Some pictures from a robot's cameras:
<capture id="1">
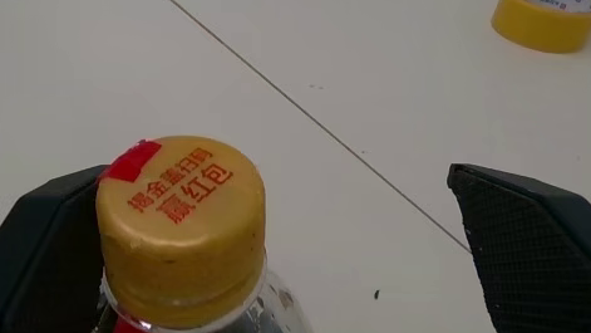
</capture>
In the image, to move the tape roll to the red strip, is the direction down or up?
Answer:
Down
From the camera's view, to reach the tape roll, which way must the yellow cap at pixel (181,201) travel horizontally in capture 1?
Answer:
Right
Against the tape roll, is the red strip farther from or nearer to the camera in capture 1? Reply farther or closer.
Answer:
Closer
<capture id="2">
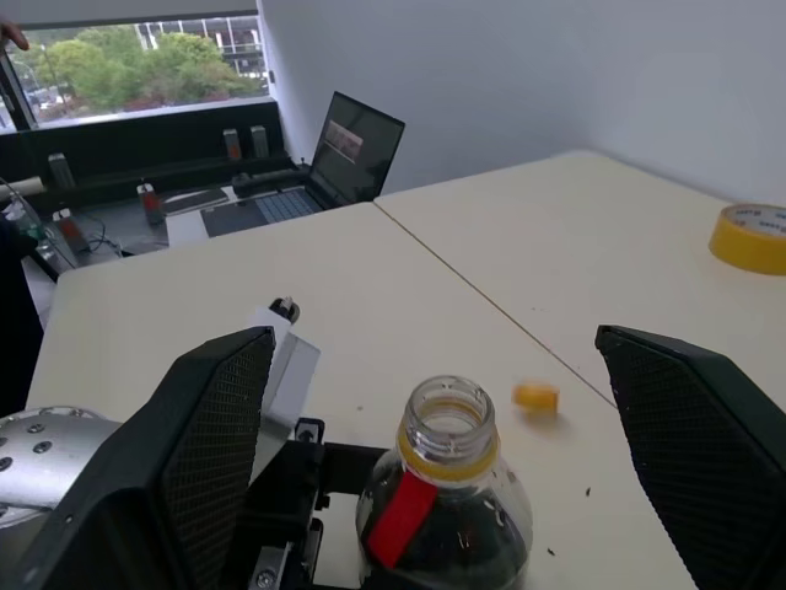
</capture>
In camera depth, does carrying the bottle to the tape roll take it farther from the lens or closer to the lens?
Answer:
Farther
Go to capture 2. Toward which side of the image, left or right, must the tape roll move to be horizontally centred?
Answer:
Left
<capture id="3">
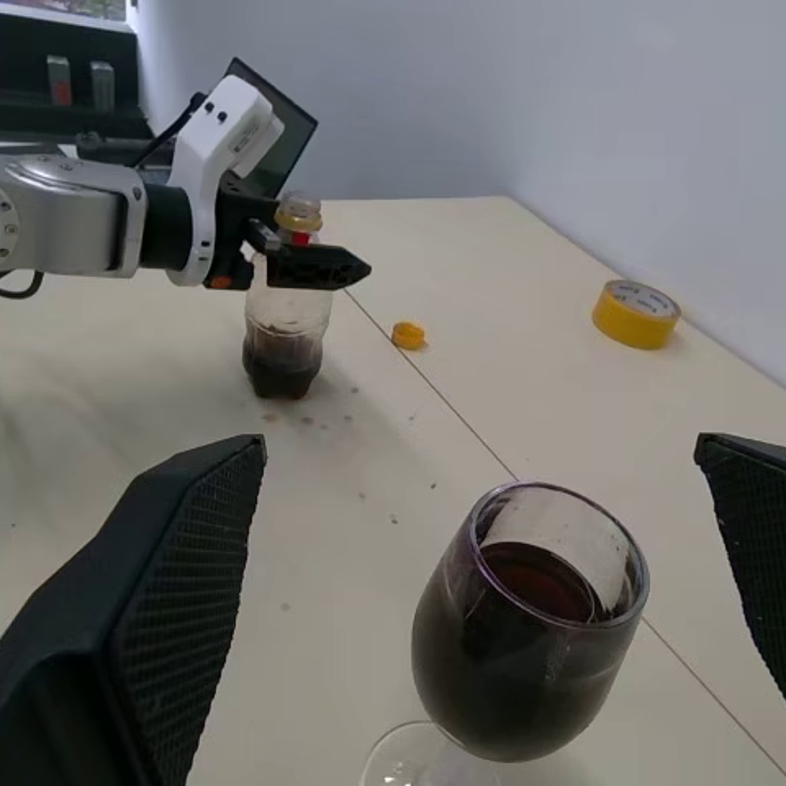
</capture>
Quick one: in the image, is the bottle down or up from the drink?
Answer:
Up
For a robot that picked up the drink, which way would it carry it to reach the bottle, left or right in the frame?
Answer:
Left
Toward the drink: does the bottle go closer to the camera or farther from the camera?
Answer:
Closer
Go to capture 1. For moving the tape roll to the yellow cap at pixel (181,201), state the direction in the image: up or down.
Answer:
Down
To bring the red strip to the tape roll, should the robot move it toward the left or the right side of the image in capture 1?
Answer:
Right
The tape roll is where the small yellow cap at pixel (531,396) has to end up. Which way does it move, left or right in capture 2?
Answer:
Right
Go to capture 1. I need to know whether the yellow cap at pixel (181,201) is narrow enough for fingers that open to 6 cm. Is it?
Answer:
Yes
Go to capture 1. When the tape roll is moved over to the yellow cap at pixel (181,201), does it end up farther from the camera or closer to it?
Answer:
Closer
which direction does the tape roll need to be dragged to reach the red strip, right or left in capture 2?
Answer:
Left
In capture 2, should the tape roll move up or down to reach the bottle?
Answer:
Down
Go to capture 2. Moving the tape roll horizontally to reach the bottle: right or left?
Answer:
Left
